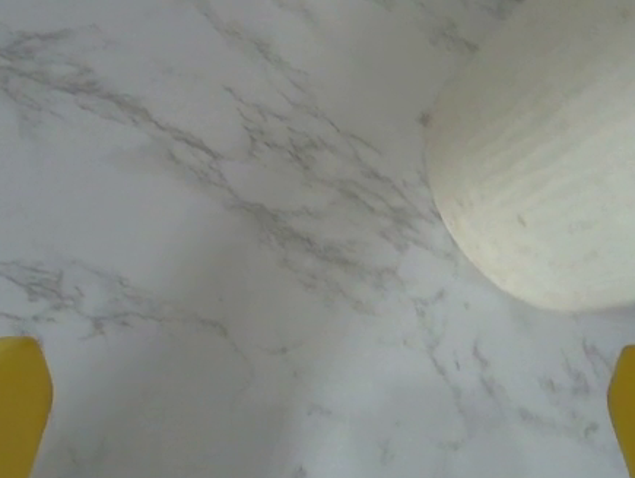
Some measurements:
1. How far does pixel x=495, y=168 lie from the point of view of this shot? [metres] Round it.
0.36
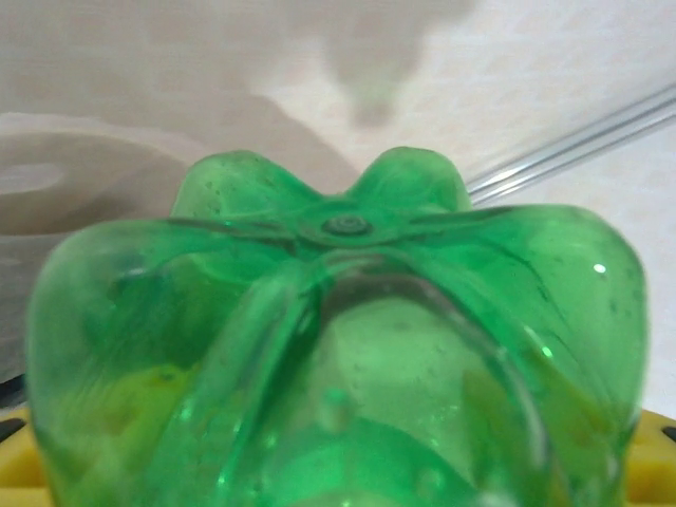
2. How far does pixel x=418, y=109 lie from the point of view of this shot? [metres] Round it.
0.42
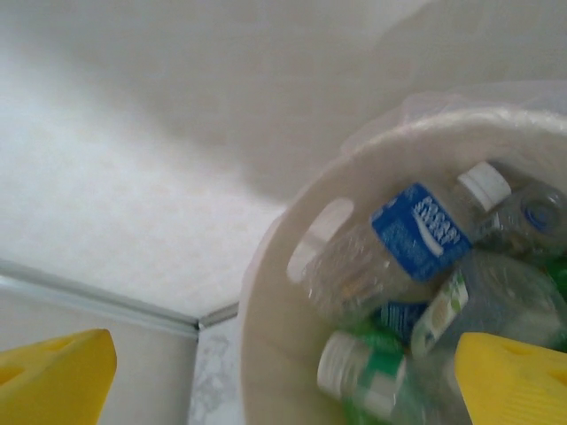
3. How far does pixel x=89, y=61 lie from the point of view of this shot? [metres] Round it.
0.31
